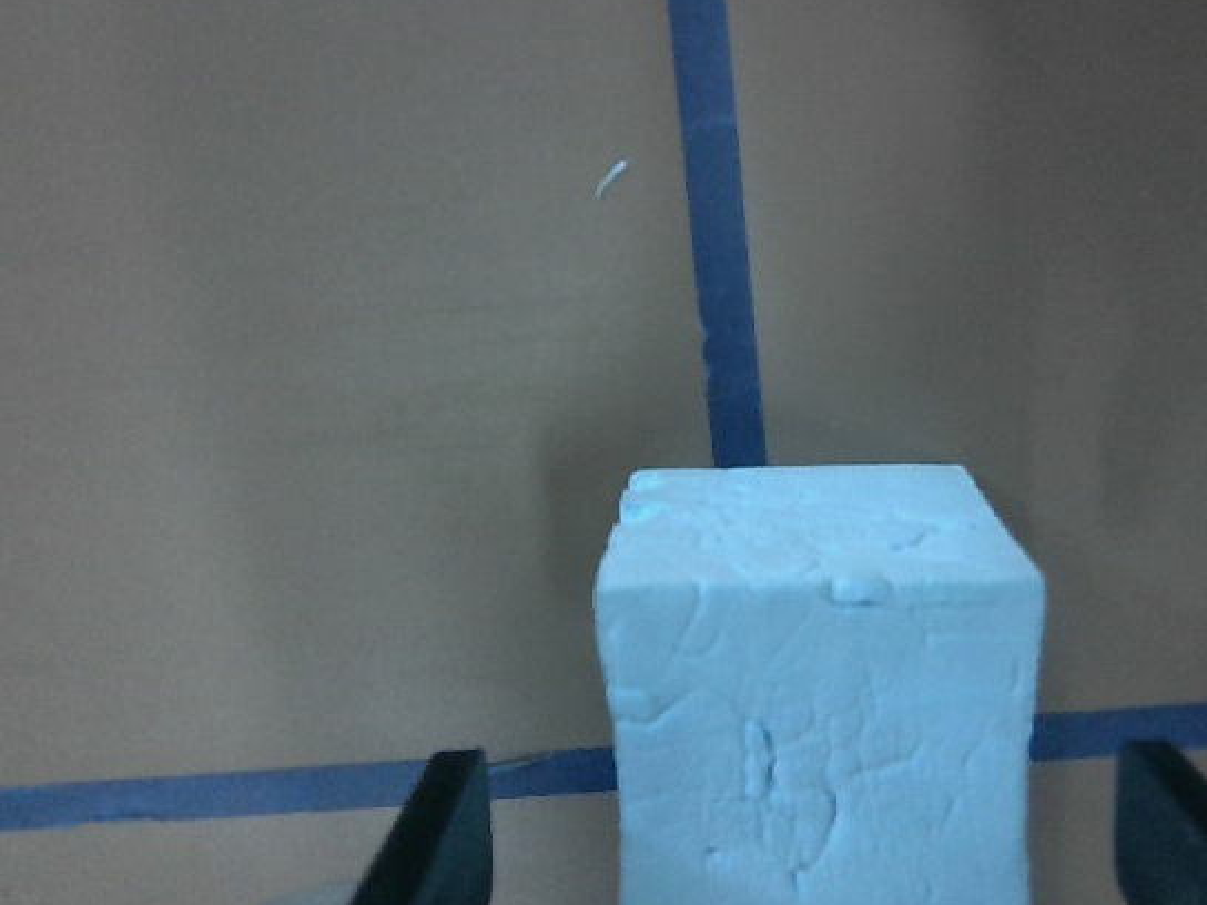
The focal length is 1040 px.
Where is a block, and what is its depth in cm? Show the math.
Position in the image: (822, 633)
Endpoints: (609, 696), (1032, 696)
Apparent size = 1032 - 609 = 423 px
Actual size ≈ 6.4 cm
Distance = focal length · actual size / apparent size = 1040 · 6.4 / 423 = 15.7 cm
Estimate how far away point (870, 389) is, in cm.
19.7
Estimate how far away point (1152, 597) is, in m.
0.205
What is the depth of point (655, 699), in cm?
15.7
